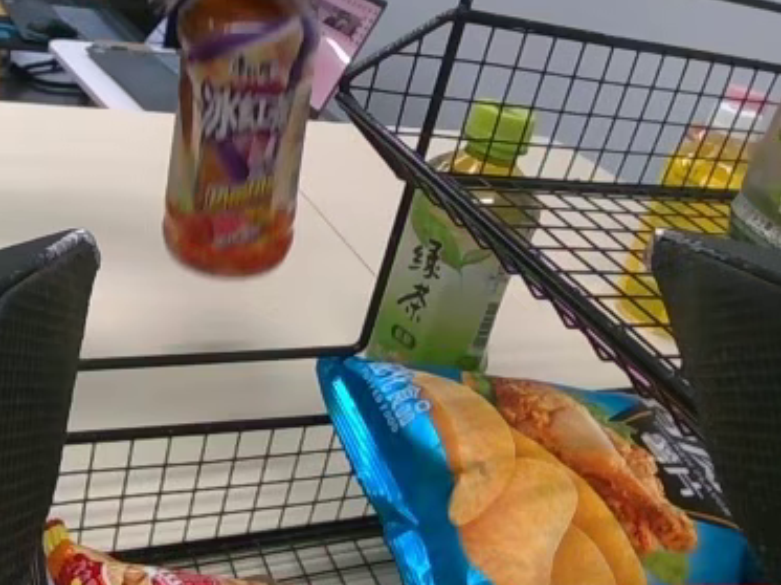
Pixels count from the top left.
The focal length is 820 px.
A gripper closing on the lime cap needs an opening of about 0.029 m.
